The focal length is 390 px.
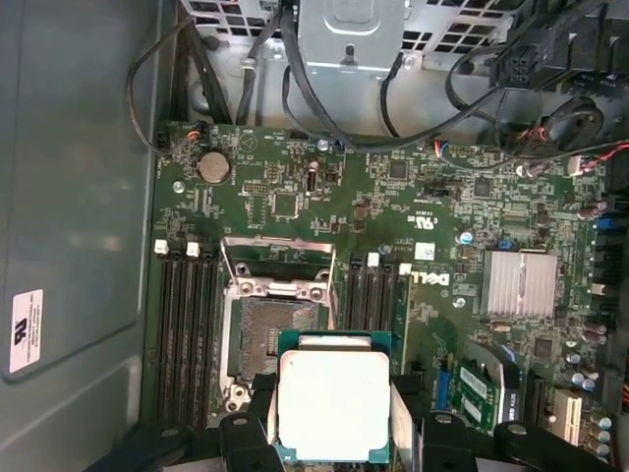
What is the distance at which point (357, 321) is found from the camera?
0.26m

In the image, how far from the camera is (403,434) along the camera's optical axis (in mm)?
121

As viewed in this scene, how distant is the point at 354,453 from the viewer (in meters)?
0.15

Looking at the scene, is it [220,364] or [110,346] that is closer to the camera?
[110,346]

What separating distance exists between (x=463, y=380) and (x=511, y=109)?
0.19m

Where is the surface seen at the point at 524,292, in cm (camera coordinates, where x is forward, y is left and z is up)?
(25.6, -13.9, -3.4)

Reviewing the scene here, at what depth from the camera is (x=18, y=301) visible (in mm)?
150

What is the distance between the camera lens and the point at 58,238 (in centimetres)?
17.1

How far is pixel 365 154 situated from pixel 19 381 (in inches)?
8.68

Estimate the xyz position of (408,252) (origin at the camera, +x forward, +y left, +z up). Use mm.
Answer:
(266, -64, -8)

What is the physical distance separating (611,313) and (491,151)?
0.13 m

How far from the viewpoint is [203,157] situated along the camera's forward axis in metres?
0.26

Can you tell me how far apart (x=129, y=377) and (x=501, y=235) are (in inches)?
10.66

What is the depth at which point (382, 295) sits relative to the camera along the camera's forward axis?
26.2cm

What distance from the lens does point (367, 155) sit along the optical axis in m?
0.27

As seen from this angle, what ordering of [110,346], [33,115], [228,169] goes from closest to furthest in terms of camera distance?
[33,115]
[110,346]
[228,169]

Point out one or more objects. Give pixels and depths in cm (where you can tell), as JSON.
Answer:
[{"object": "cpu", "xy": [332, 402], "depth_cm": 14.5}, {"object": "silver heatsink", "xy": [519, 282], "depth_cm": 25.6}, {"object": "open dark socket", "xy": [272, 328]}]

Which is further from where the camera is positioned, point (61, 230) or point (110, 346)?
point (110, 346)
